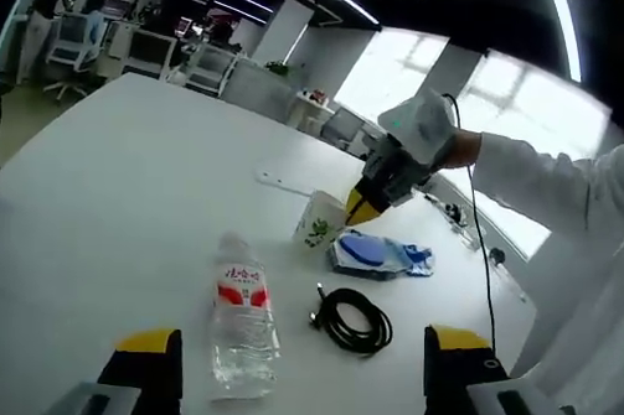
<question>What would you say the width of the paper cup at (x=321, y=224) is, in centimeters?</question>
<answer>The paper cup at (x=321, y=224) measures 5 centimeters across.</answer>
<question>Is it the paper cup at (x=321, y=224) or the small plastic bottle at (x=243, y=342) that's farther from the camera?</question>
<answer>In terms of distance to the camera, between the paper cup at (x=321, y=224) and the small plastic bottle at (x=243, y=342) the larger belongs to the paper cup.</answer>
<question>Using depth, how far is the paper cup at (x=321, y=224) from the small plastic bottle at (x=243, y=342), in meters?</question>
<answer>The distance separating the paper cup at (x=321, y=224) and the small plastic bottle at (x=243, y=342) is roughly 0.20 meters.</answer>
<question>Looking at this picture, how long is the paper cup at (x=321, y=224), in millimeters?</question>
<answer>A ruler laid along the paper cup at (x=321, y=224) would read about 80 millimeters.</answer>
